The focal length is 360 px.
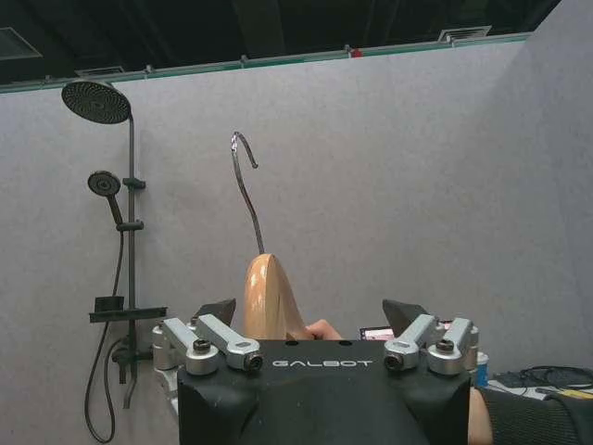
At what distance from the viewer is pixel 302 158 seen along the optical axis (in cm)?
160.4

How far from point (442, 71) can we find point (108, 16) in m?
3.793

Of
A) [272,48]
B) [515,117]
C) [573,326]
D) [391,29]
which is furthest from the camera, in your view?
[391,29]

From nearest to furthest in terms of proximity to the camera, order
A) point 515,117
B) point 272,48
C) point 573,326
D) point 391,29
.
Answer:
1. point 573,326
2. point 515,117
3. point 272,48
4. point 391,29

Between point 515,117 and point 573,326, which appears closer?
point 573,326

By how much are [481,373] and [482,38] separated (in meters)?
3.312

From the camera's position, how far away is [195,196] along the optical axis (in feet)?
5.243

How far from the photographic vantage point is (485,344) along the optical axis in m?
1.419

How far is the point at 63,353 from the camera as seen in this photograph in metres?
1.508

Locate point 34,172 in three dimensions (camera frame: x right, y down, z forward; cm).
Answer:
(-118.1, -23.9, 165.0)

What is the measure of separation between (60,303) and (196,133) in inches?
37.18

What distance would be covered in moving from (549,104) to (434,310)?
1.009 metres

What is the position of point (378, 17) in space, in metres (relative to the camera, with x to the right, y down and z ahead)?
(0.997, -2.394, 4.143)

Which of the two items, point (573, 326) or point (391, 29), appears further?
point (391, 29)

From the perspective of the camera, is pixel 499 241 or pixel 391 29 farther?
pixel 391 29

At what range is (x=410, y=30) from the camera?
4.404 metres

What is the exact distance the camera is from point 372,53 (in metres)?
3.236

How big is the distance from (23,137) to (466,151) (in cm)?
202.4

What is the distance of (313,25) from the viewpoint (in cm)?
428.9

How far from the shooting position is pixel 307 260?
1.530 meters

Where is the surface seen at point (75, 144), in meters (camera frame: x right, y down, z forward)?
(-1.001, -0.374, 1.665)

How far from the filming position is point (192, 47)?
4.531m

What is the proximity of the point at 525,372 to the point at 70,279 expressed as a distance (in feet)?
6.200
